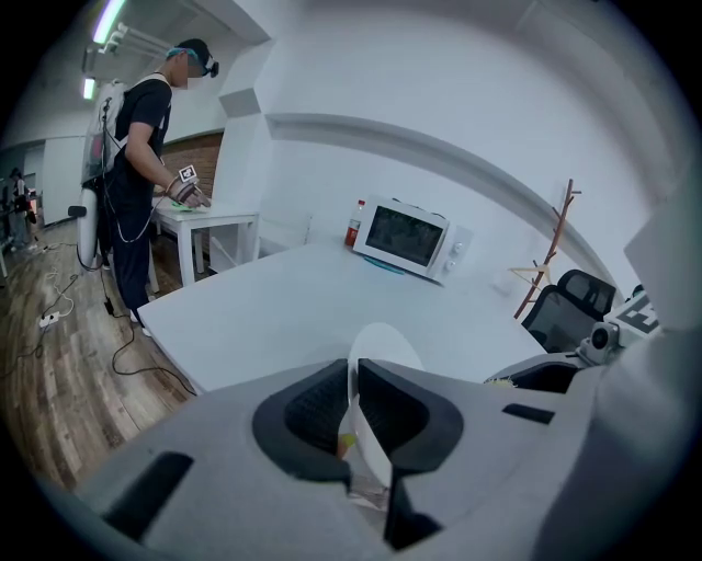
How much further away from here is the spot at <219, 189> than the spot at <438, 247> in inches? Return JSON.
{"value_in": 18.3}
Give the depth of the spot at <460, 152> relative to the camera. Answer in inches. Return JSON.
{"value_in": 28.2}
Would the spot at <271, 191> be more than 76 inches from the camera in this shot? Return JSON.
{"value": false}
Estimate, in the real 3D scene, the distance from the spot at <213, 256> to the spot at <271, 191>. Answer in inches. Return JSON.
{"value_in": 34.6}
